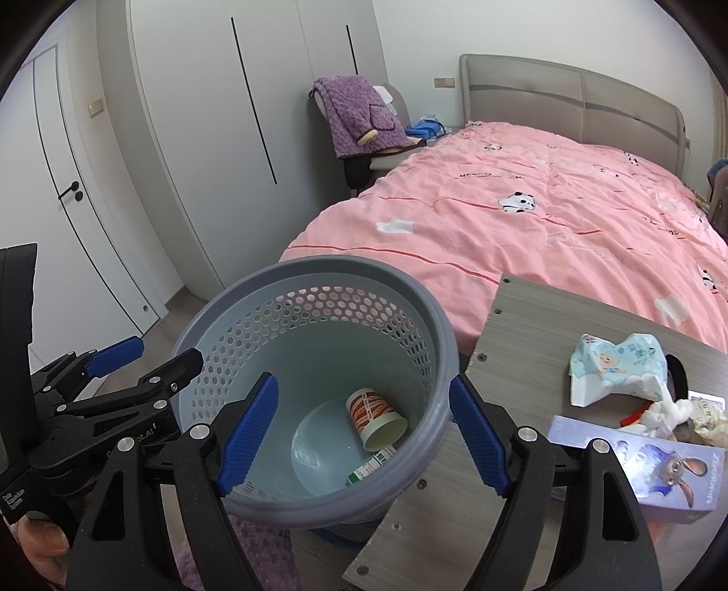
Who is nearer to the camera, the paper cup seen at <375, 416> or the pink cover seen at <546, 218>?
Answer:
Pretty sure it's the paper cup.
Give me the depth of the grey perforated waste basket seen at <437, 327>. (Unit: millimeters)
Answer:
Close to 209 mm.
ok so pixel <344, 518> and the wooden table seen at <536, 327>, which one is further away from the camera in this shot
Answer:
That's the wooden table seen at <536, 327>.
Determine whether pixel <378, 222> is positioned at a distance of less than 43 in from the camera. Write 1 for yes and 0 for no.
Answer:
1
